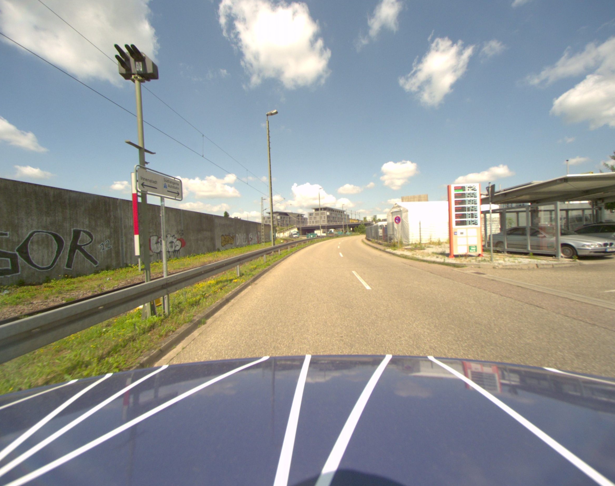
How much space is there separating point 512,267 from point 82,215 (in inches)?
738

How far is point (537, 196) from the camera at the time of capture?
1174cm

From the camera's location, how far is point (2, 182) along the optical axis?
8530 mm

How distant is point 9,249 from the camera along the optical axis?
8737 millimetres

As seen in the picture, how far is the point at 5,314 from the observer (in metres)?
6.40

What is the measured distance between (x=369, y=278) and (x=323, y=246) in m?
19.3

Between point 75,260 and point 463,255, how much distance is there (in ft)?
59.8

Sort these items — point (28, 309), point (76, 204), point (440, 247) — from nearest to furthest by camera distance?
1. point (28, 309)
2. point (76, 204)
3. point (440, 247)

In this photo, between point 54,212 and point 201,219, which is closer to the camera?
point 54,212

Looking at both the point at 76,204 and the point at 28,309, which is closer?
the point at 28,309

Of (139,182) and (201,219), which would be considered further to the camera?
(201,219)

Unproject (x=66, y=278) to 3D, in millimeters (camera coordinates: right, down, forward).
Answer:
(-10616, 1554, 10624)

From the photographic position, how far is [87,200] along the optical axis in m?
11.7

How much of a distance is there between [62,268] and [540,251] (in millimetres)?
21462

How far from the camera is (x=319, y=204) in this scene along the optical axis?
4600 centimetres

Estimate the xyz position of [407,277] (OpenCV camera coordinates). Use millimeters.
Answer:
(3705, 1242, 8813)

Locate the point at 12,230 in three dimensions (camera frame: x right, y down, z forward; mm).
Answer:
(-10858, -479, 8823)

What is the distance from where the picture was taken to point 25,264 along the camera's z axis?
9.20 metres

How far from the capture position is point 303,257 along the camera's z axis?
16.1m

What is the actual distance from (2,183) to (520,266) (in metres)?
19.2

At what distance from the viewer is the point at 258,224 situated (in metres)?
43.8

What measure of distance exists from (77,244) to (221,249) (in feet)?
51.6

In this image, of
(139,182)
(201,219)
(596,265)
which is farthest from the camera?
(201,219)
